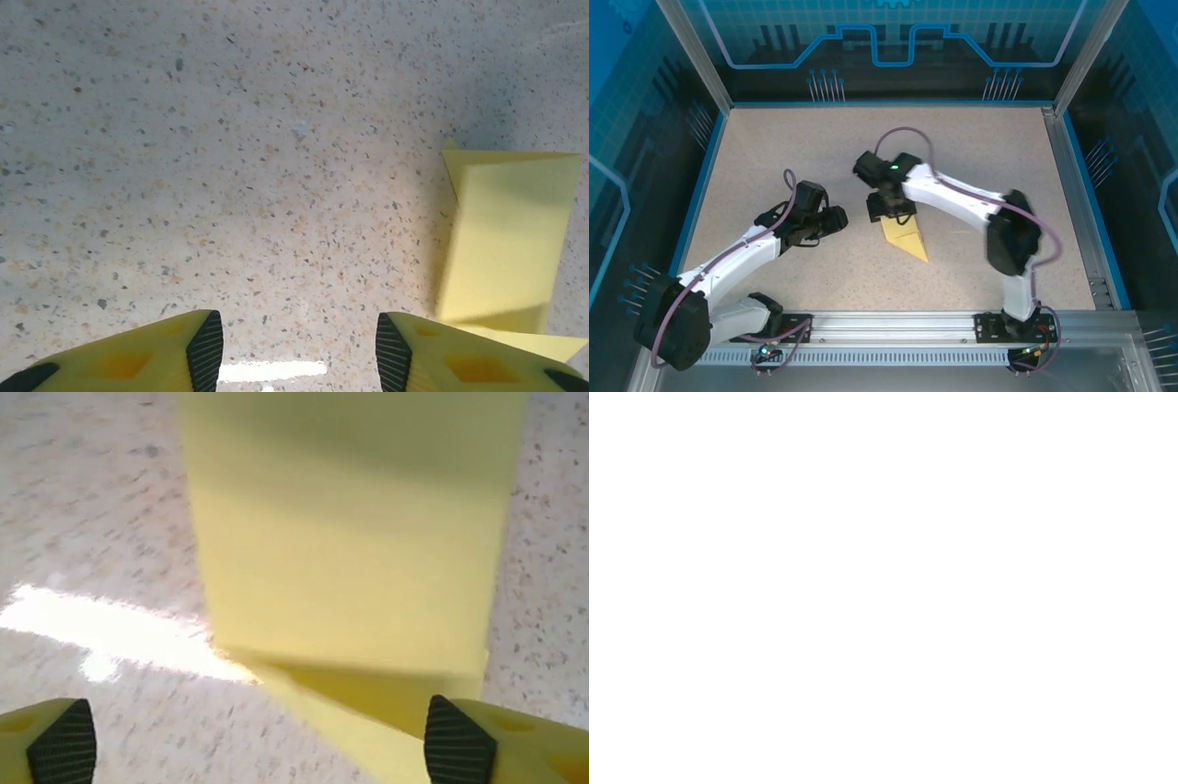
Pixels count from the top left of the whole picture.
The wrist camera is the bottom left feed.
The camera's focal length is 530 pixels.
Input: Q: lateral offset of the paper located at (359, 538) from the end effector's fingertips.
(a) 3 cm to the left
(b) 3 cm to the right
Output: (b)
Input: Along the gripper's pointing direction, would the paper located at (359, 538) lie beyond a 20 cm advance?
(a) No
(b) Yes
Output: (a)
